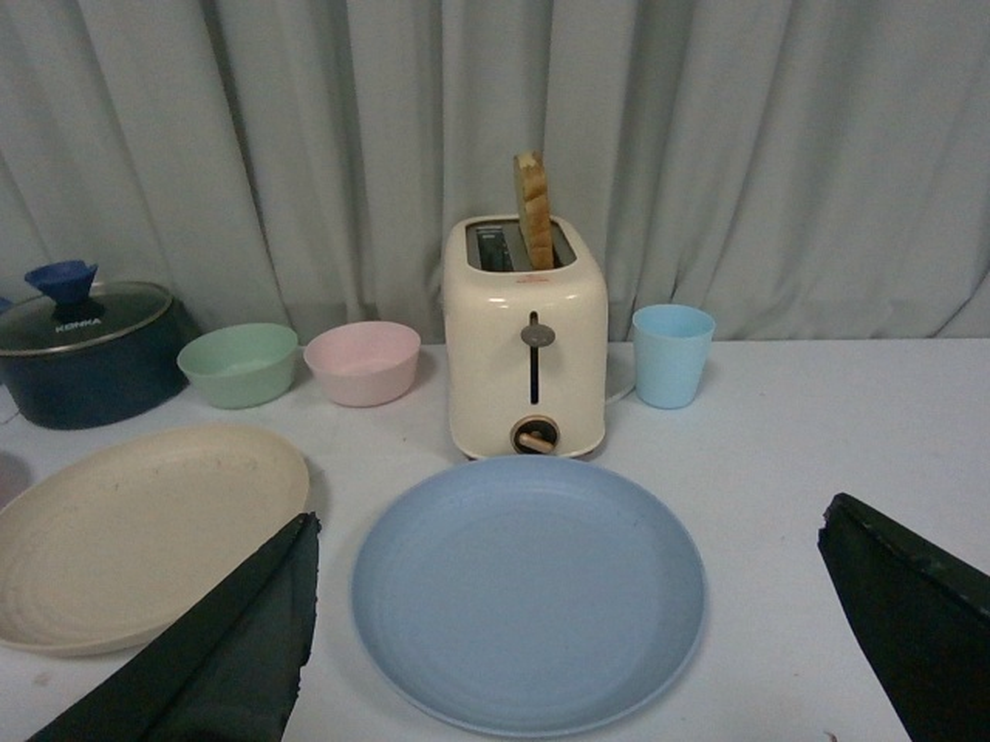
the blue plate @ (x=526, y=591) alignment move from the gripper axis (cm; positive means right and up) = [1.2, -25.7]
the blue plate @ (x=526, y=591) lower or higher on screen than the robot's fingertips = lower
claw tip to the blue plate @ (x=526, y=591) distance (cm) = 33.0
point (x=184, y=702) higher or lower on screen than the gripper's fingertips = lower
